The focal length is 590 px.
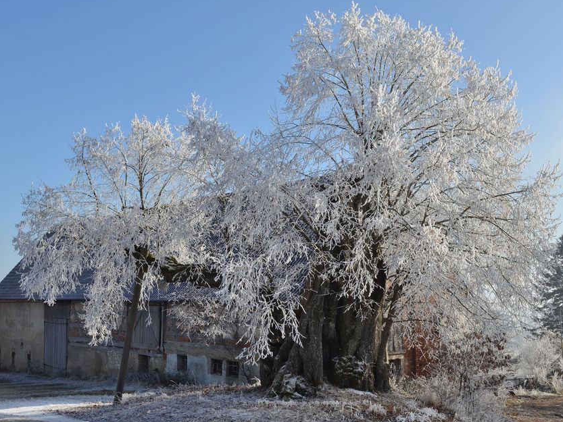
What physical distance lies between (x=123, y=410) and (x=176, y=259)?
3.80m

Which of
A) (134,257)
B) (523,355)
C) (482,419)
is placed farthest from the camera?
(523,355)

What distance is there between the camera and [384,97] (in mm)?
12501

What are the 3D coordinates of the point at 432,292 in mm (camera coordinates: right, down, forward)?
(3488, 1893, 13569)

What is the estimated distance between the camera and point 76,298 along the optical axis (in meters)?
26.3

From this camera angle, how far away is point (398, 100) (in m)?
13.1

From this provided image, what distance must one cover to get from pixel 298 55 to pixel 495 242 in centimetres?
633

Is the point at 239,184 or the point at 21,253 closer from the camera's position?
the point at 239,184

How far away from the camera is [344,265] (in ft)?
42.7

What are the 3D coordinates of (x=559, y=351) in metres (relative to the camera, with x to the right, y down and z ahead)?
(12.61, 6.38, 26.46)

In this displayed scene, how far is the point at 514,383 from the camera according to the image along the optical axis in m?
21.6

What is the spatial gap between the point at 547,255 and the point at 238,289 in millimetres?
7023

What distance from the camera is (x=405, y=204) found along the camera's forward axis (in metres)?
12.8

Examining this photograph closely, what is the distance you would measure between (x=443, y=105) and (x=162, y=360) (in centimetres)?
1508

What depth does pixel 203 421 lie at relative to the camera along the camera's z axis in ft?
38.4

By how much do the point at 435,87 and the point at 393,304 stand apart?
5.37 meters

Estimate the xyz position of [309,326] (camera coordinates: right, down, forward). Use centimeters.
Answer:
(64, 266, 1351)

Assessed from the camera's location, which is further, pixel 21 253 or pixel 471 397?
pixel 21 253

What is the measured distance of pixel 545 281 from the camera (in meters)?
13.8

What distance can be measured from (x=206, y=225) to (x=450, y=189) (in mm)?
5730

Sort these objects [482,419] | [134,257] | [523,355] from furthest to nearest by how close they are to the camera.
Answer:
[523,355] > [134,257] > [482,419]

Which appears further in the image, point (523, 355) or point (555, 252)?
point (523, 355)

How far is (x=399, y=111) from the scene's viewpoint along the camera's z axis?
12567mm
